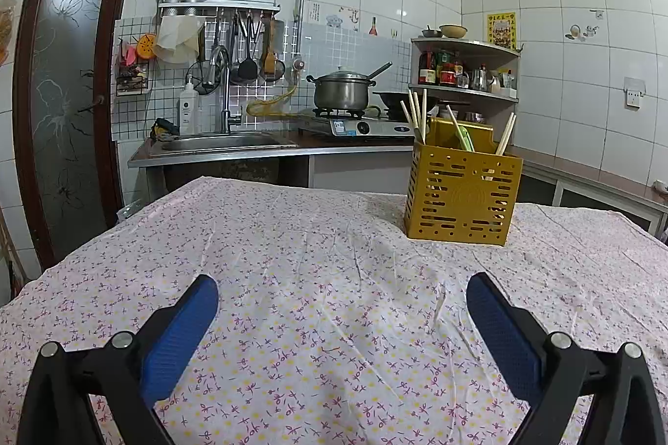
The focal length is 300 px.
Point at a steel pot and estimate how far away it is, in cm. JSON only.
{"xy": [341, 89], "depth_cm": 124.2}
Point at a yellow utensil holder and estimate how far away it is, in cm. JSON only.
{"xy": [461, 193], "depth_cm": 38.5}
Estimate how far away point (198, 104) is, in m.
1.281
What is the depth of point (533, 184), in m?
1.213
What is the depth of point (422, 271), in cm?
32.2
